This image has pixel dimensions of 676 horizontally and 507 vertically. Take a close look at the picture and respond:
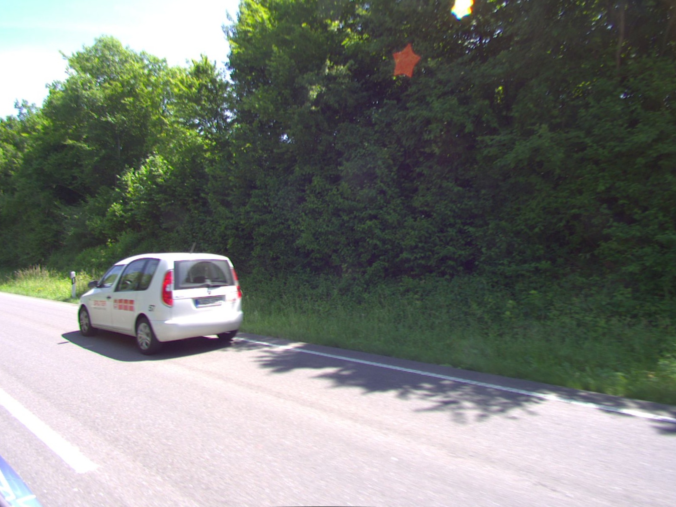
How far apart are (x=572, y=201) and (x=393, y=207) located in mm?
5097

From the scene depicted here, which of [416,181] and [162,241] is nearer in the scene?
[416,181]

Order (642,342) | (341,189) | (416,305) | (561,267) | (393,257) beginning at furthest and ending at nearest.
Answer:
1. (341,189)
2. (393,257)
3. (416,305)
4. (561,267)
5. (642,342)

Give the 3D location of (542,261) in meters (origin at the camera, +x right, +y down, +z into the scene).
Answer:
(4.56, 0.17, 9.51)

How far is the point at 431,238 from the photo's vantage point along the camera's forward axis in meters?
10.9

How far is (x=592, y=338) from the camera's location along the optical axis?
6898 mm

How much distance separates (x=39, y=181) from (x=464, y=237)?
122 ft

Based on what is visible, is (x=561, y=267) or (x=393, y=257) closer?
(x=561, y=267)

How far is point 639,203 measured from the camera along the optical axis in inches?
366

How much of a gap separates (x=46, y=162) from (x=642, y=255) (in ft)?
140

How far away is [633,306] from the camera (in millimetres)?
7708

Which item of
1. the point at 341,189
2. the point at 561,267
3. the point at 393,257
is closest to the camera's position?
the point at 561,267

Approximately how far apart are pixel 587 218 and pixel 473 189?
2506mm

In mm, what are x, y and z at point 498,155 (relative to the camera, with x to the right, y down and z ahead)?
(3874, -2307, 10308)

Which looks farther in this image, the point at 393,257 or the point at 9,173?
the point at 9,173

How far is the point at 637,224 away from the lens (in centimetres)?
830

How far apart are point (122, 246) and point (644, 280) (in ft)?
77.2

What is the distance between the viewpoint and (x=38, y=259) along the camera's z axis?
32065 millimetres

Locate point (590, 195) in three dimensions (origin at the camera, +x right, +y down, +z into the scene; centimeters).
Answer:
(503, -112, 857)

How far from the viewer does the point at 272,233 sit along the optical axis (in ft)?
50.9

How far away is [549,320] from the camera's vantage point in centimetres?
823

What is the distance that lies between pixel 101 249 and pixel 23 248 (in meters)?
12.2

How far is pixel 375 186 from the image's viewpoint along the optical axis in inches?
500
